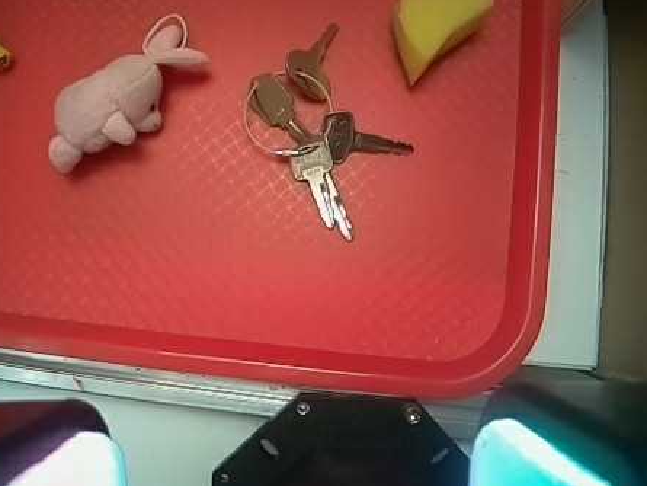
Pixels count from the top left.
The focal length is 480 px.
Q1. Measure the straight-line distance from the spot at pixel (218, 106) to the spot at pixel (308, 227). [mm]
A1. 90

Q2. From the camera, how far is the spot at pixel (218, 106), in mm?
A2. 284

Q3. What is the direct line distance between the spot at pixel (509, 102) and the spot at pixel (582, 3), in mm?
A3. 65

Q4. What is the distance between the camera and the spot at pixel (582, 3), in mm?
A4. 270

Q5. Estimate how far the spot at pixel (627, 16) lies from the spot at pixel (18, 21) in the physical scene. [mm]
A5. 376

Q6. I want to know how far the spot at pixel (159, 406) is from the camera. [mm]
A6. 269

